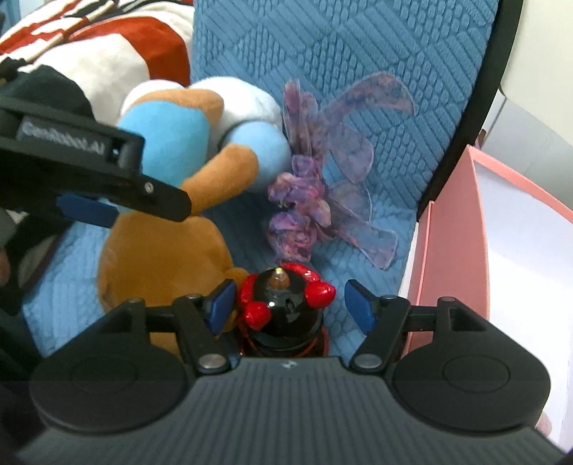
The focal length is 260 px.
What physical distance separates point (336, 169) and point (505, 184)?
0.181 meters

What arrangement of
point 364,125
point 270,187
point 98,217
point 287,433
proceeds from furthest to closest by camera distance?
point 364,125
point 270,187
point 98,217
point 287,433

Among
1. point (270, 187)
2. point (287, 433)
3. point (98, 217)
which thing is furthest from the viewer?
point (270, 187)

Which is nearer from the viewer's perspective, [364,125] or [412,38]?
[412,38]

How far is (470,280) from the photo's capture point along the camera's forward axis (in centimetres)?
12.6

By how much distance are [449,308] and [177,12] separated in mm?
523

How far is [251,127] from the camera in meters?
0.210

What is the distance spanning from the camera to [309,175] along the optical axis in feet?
0.675

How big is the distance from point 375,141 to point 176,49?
314mm

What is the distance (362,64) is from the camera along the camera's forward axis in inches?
8.60

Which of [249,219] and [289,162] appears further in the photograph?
[249,219]

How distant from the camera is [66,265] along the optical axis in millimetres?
208

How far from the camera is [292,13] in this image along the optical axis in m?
0.209

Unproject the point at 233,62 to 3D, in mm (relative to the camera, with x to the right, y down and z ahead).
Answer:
(-68, -191, 274)

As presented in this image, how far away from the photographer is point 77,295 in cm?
19.1

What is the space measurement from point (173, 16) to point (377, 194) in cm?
42.8

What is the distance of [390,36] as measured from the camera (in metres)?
0.186

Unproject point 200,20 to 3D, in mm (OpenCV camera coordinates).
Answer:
(-111, -250, 245)

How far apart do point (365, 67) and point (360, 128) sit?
68 millimetres

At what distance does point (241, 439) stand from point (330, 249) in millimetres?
221

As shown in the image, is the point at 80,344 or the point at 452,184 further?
the point at 452,184

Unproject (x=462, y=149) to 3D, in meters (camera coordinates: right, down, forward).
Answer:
(0.172, -0.073, 0.219)

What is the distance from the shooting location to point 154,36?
0.280 meters
